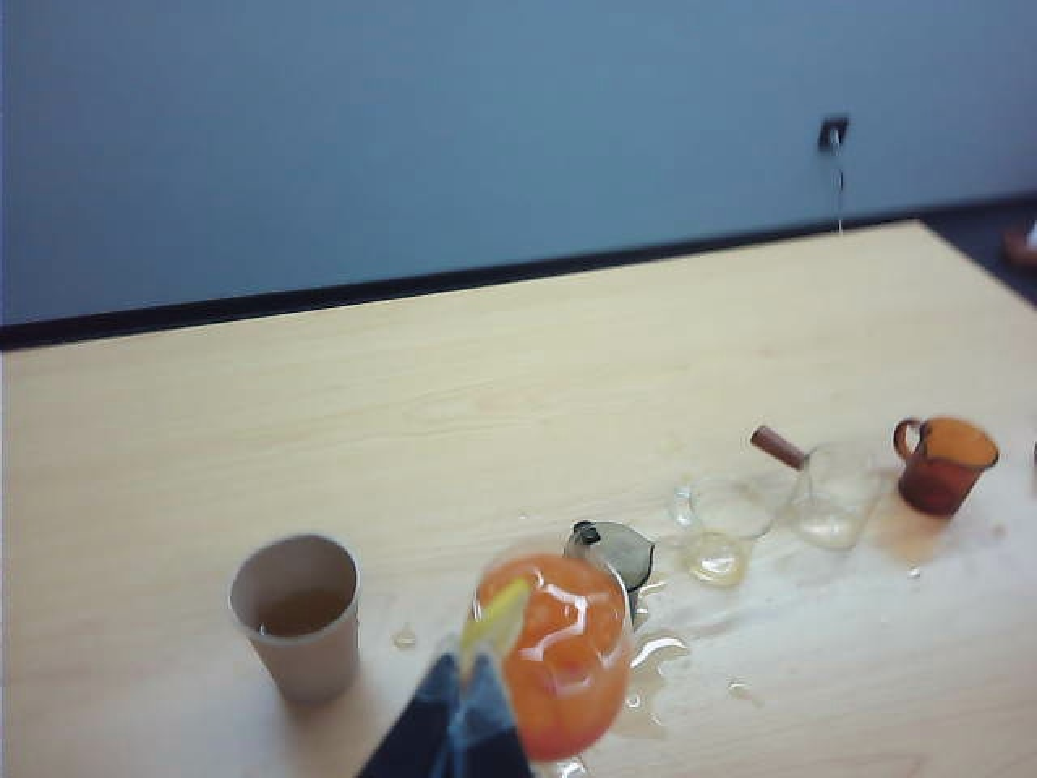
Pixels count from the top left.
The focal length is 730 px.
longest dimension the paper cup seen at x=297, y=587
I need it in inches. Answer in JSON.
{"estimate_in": 4.0}

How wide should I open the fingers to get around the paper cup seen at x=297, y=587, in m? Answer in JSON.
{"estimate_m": 0.069}

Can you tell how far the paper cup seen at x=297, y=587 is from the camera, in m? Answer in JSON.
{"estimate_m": 0.471}

